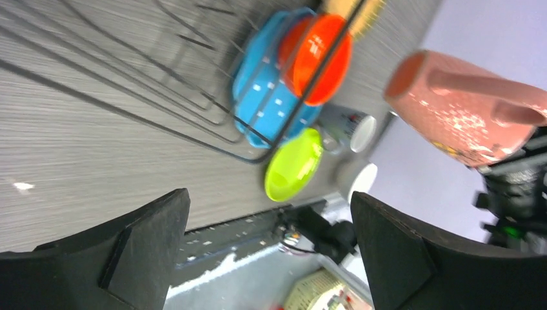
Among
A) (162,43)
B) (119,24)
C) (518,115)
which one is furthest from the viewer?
(162,43)

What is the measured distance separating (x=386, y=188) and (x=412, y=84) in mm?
683

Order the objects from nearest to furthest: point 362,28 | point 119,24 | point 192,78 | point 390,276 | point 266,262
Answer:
point 390,276
point 119,24
point 192,78
point 362,28
point 266,262

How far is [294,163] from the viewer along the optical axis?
1.764ft

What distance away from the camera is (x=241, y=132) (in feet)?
1.309

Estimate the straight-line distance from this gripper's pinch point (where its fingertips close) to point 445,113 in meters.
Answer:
0.174

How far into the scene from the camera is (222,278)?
554 millimetres

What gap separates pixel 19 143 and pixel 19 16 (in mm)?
97

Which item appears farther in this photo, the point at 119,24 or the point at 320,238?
the point at 320,238

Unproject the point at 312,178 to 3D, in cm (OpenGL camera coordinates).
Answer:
(8.9, -5.2, -63.7)

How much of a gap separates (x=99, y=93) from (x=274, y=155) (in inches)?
10.92

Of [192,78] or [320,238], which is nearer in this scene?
[192,78]

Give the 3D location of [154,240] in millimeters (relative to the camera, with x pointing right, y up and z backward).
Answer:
(-43, -30, -99)

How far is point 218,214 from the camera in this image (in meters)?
0.452

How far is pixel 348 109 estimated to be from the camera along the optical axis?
0.497 m

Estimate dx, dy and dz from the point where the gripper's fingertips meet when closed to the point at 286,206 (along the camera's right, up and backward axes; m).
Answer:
(0.032, -0.092, -0.460)

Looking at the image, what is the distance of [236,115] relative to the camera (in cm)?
36.9

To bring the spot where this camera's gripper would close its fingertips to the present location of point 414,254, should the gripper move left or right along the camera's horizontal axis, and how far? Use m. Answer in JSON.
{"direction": "right", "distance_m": 0.041}

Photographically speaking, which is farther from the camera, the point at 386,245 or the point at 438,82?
the point at 438,82

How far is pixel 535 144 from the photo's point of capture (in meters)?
0.273

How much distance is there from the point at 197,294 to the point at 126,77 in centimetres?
41.7

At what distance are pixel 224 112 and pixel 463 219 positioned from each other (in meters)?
0.705

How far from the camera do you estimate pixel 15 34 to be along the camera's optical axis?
193 mm

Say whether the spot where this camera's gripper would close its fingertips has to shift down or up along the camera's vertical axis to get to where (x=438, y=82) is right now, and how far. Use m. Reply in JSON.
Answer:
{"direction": "up", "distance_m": 0.076}

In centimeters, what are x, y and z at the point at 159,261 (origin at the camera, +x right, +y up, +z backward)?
(-4.3, -4.0, -10.4)

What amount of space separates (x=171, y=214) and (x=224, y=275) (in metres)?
0.486

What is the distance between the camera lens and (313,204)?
69.0cm
